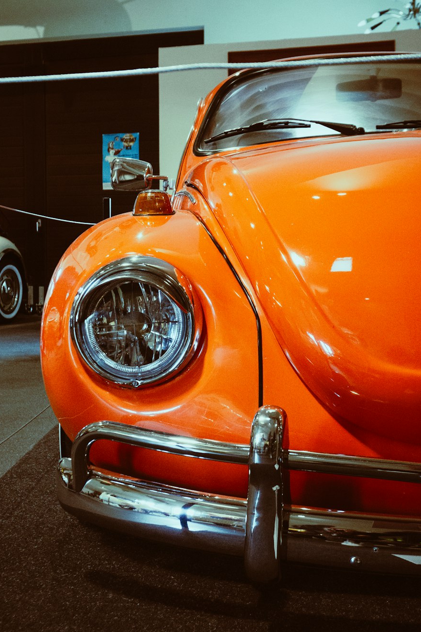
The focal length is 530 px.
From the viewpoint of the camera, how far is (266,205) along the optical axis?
43.5 inches

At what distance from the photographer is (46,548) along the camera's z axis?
132 cm

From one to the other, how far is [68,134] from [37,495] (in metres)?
7.44

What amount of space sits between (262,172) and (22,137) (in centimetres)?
802

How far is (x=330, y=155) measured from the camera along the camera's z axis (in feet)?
4.01

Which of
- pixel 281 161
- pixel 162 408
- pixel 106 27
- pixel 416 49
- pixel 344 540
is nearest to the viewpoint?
pixel 344 540

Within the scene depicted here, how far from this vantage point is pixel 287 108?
219 cm

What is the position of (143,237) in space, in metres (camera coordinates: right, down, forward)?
(-0.14, -0.16, 1.12)

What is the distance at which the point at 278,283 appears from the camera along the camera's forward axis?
3.30ft

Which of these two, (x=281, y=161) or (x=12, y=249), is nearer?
(x=281, y=161)

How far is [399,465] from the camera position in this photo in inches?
33.9

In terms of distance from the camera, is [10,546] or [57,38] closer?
[10,546]

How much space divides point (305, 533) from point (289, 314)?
1.22ft

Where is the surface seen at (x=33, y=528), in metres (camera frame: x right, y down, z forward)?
(-0.47, 0.56, 1.42)

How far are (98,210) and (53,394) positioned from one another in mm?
7310

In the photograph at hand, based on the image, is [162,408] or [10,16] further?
[10,16]

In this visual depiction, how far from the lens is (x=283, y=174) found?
118 cm

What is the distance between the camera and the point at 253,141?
1935mm

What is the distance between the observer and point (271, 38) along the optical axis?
723cm

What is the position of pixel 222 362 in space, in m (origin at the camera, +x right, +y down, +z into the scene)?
(0.02, 0.09, 1.00)

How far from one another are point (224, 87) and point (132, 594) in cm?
192

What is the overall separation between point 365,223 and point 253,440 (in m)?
0.46

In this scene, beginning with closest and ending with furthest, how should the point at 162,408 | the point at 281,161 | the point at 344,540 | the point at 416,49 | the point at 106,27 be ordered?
the point at 344,540, the point at 162,408, the point at 281,161, the point at 416,49, the point at 106,27
